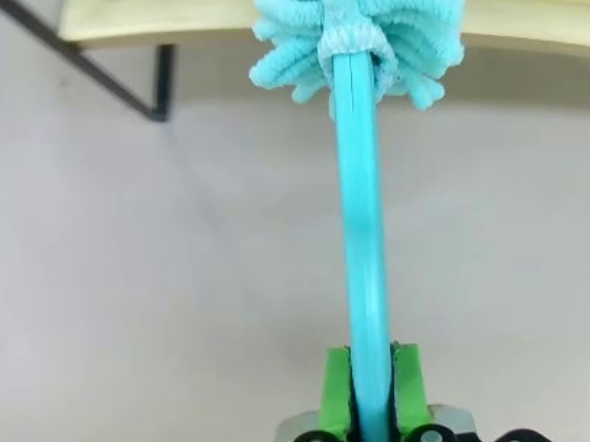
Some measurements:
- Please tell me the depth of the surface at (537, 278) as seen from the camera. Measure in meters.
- About 0.353 meters.
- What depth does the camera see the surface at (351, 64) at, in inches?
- About 5.0 inches.
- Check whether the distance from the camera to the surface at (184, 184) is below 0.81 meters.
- Yes.
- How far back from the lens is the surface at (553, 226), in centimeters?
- About 35.4 centimeters.
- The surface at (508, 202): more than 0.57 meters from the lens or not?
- No.
